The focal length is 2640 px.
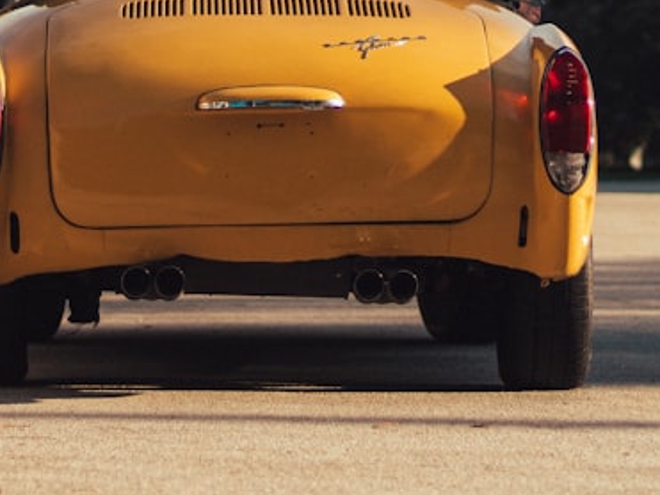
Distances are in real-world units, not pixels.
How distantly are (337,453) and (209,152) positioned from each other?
120 cm

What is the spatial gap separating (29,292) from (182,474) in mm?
2007

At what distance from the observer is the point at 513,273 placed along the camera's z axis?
286 inches

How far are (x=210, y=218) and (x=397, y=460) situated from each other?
1.26 metres

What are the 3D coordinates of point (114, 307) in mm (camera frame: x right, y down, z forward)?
(-956, 265, 11726)

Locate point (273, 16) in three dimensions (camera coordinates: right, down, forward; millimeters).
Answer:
(-156, -633, 7236)

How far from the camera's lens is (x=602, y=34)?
62003 mm

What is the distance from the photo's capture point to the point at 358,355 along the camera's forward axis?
9.14 meters

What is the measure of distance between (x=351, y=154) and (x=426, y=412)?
0.71m

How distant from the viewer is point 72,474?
18.9ft

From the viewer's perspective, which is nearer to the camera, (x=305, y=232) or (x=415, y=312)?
(x=305, y=232)

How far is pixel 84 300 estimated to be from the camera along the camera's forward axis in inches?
323

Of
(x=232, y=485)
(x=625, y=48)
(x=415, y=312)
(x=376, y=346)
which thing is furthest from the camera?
(x=625, y=48)

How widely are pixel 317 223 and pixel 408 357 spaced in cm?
209

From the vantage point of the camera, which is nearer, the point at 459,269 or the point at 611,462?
the point at 611,462

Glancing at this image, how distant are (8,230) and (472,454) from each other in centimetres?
164

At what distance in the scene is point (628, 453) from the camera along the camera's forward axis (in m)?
6.19

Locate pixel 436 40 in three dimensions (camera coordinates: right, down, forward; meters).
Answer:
(0.29, -0.57, 7.22)

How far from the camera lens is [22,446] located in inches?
245

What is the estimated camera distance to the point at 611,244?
17268 mm

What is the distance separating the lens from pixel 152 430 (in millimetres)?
6594

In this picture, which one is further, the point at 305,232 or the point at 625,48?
the point at 625,48

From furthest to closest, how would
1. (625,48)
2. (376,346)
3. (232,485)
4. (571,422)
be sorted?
1. (625,48)
2. (376,346)
3. (571,422)
4. (232,485)
